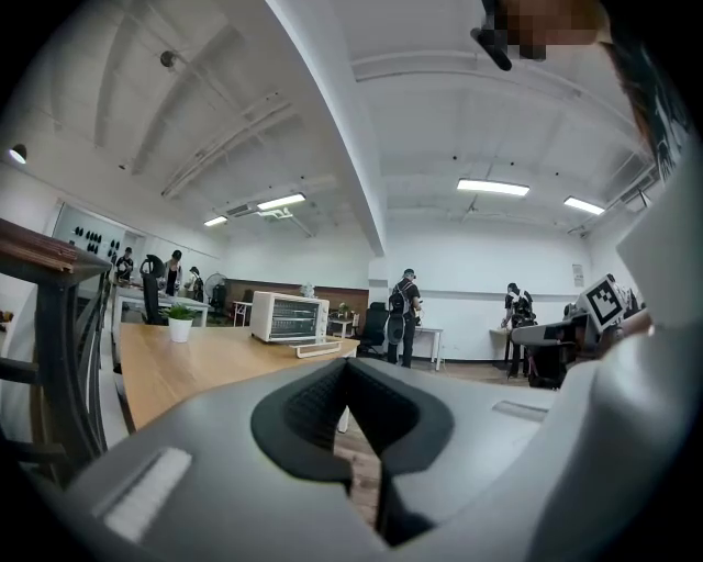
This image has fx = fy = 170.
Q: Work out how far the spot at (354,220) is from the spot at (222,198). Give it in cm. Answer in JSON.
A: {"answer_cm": 371.0}
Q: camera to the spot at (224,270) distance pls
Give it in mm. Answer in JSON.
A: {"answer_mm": 5225}
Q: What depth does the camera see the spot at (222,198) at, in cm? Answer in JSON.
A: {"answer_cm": 365.0}
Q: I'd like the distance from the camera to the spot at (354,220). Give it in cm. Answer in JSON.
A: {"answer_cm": 415.3}
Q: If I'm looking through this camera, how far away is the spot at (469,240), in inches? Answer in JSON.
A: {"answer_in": 126.0}
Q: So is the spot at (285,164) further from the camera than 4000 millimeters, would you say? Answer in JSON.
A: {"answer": false}
